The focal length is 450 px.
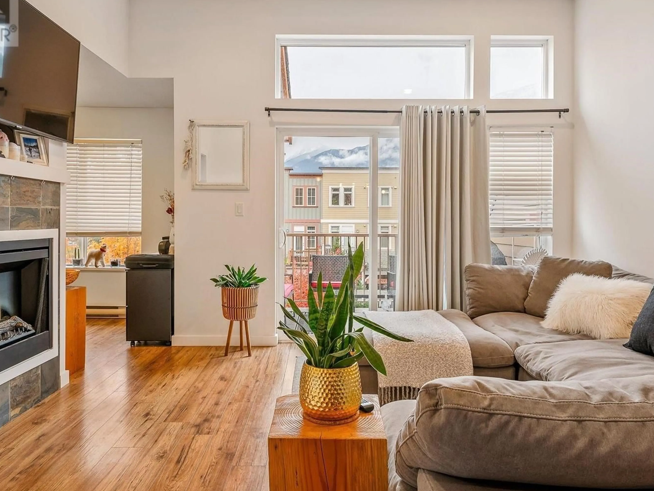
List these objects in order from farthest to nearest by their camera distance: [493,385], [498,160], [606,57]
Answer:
[498,160]
[606,57]
[493,385]

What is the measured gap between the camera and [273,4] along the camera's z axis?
386cm

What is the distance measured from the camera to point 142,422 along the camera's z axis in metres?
2.42

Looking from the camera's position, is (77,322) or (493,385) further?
(77,322)

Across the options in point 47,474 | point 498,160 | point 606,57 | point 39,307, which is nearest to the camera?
point 47,474

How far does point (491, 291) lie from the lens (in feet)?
10.6

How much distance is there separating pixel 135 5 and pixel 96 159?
186 cm

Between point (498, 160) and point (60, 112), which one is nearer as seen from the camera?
point (60, 112)

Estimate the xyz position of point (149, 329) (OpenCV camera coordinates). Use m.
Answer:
(-1.55, 0.73, 3.88)

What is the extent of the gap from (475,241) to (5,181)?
11.2 ft

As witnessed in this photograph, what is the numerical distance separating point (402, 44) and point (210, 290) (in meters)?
2.83

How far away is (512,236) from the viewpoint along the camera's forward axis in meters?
4.10

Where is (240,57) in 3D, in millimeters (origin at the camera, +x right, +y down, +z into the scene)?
(-757, -1653, 3865)

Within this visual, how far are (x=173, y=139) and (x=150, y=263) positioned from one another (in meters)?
1.26

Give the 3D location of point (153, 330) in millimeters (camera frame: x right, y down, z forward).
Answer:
(-1517, 741, 3884)

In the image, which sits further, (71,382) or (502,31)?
(502,31)

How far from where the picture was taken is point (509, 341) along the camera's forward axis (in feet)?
8.39

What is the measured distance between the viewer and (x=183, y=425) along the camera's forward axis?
2390 millimetres

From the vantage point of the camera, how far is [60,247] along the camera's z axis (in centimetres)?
293

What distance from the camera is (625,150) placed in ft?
10.6

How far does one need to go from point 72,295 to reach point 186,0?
8.67 feet

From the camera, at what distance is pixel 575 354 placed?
85.4 inches

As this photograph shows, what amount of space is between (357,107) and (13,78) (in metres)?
2.55
